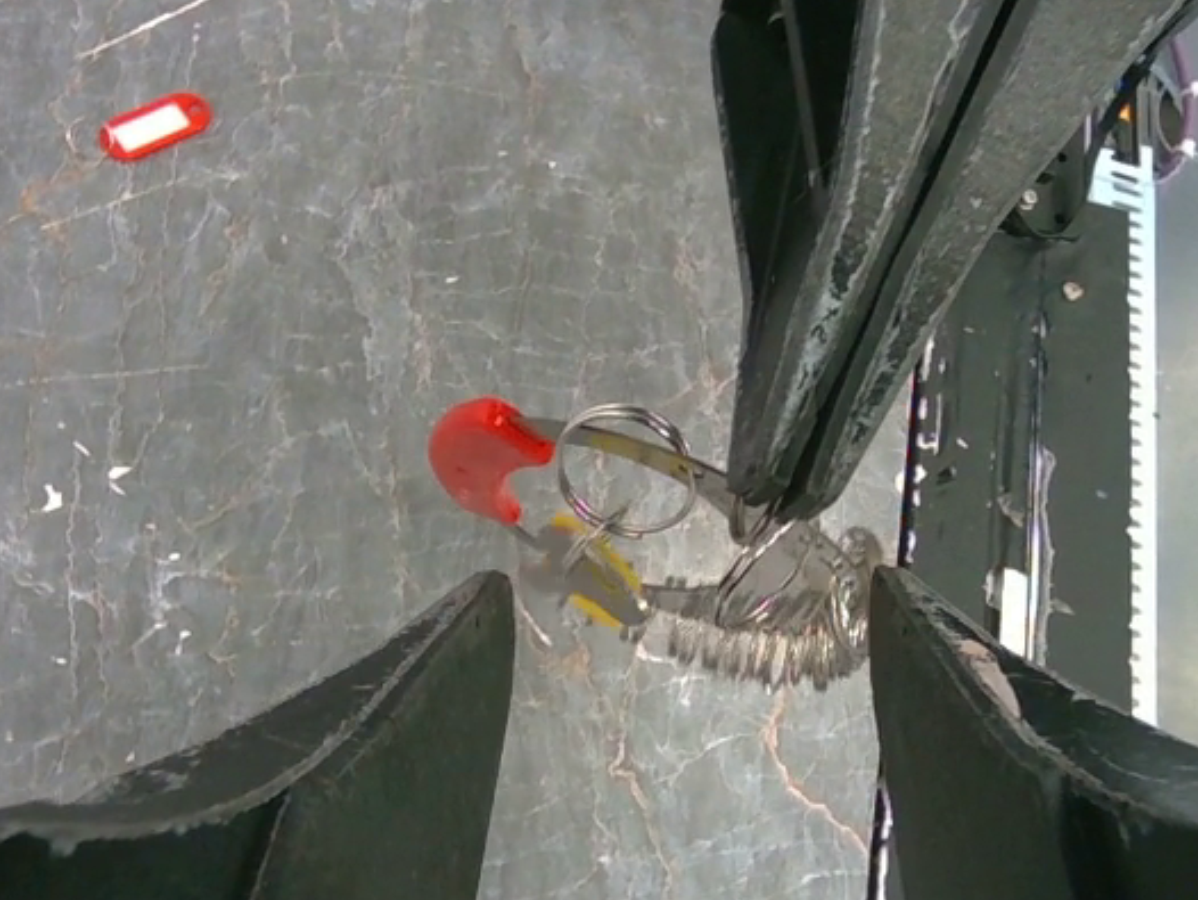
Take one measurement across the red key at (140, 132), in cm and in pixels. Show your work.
Real size ≈ 4.7 cm
Edges: (104, 147), (207, 106)
Size in the image = √((207 − 104)² + (147 − 106)²) = 111 px
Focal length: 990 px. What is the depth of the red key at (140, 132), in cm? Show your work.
Distance = focal length × real size ÷ size in the image = 990 × 4.7 ÷ 111 = 41.9 cm
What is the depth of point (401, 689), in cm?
9.7
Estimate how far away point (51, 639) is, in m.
0.366
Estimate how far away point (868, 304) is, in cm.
11.5
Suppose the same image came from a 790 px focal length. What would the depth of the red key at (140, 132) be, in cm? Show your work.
Distance = focal length × real size ÷ size in the image = 790 × 4.7 ÷ 111 = 33.5 cm
